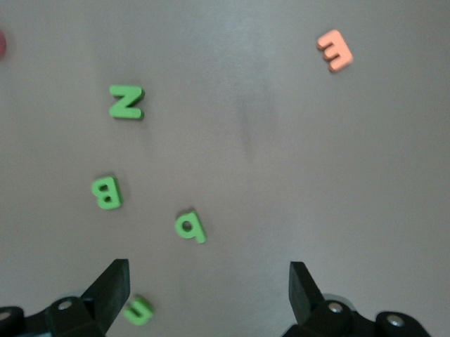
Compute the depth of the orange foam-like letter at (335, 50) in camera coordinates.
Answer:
24.5 cm.
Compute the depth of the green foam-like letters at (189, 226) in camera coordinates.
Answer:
27.9 cm.
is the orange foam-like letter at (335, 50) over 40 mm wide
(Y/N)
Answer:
N.
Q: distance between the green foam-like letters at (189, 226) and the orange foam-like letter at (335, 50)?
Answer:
21.7 cm.
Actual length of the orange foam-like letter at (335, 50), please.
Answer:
3.4 cm.
